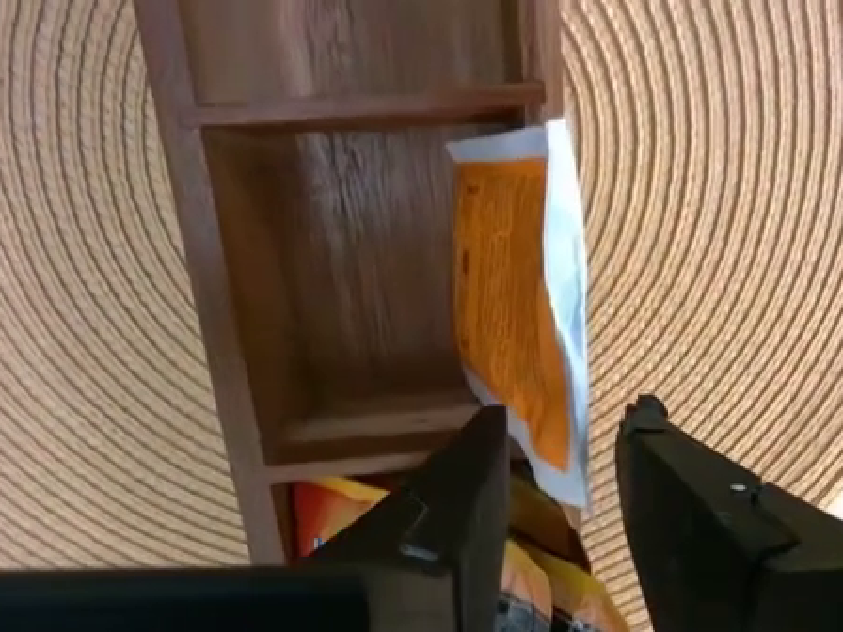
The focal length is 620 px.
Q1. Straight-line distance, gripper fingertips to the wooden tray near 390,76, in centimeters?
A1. 11.2

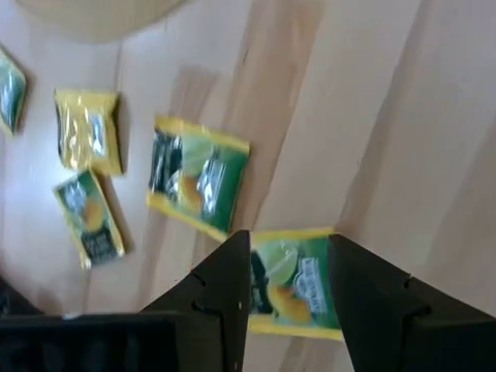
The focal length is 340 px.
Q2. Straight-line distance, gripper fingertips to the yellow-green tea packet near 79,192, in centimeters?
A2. 24.7

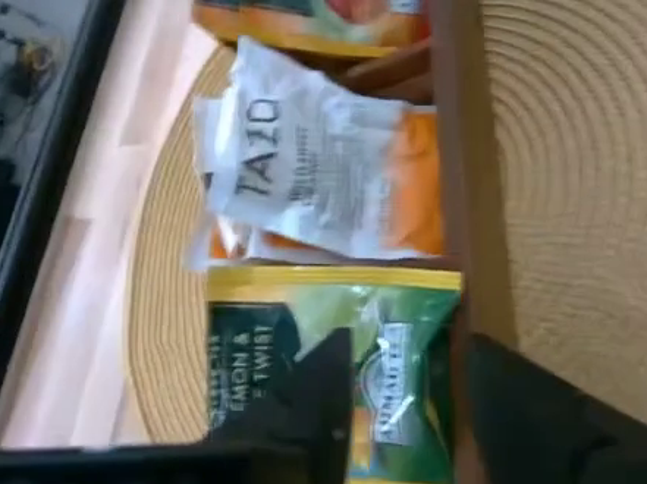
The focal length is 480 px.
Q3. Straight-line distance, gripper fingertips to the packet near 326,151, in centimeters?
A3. 7.8

